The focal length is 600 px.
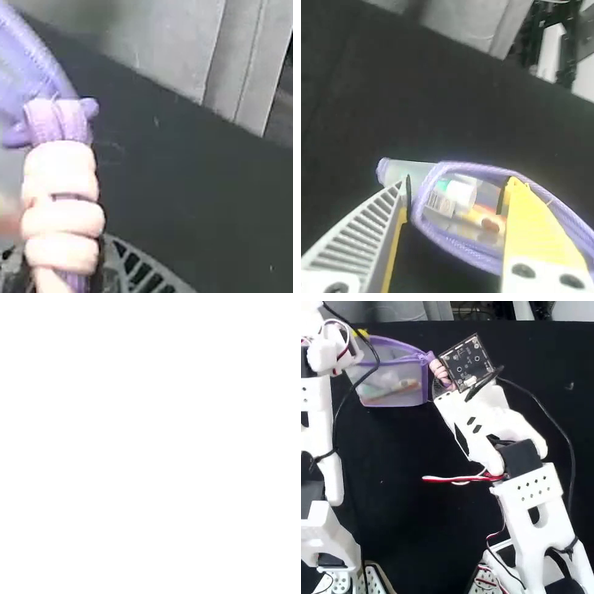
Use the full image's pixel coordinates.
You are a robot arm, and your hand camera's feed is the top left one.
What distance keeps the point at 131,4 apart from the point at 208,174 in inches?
12.01

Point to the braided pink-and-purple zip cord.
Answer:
(58, 209)

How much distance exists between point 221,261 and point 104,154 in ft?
0.367

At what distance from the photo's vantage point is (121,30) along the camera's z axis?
694 millimetres

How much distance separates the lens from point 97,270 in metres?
0.127

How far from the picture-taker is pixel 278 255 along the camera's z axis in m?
0.408

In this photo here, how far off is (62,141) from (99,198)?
27.0 cm

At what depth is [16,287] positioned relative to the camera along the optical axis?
0.377ft

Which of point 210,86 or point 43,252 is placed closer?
point 43,252

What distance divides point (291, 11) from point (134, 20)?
17.0 cm

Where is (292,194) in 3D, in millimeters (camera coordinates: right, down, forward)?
(107, 36, 449)

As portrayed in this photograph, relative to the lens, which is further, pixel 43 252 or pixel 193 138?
pixel 193 138

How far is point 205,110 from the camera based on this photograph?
49.1cm

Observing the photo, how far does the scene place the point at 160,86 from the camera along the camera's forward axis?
0.499m

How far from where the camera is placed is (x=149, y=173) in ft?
1.412

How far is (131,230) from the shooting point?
0.393m

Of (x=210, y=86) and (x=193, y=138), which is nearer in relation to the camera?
(x=193, y=138)

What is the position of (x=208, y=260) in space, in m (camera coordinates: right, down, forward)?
(0.040, 0.074, 0.392)
